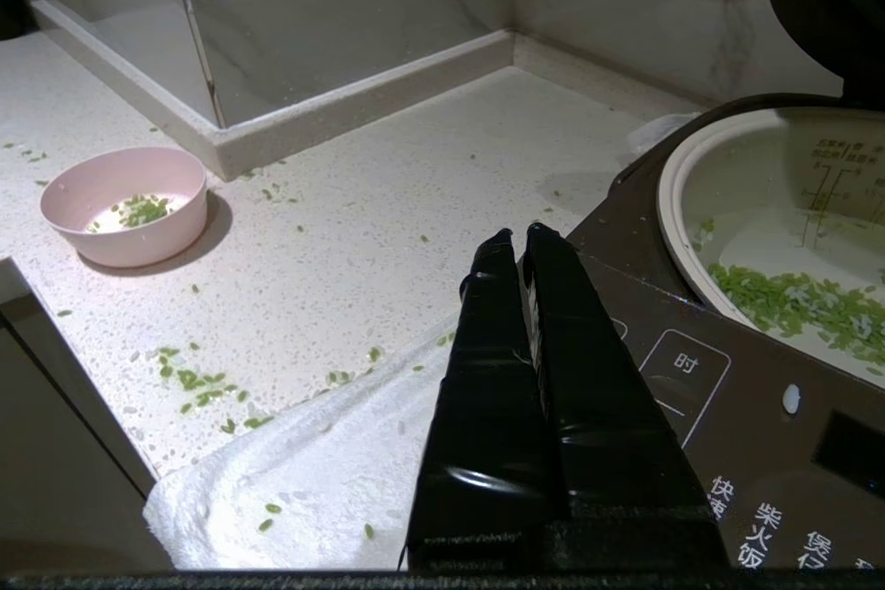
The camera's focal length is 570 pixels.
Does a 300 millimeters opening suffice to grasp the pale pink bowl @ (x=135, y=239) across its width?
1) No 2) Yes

2

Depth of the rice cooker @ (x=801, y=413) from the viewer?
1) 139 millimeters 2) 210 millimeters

1

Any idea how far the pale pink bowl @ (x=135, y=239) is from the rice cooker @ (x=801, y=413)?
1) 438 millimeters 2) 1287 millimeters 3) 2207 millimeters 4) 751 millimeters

1

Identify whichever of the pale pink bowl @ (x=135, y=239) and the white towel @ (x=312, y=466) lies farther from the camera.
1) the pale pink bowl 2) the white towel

1

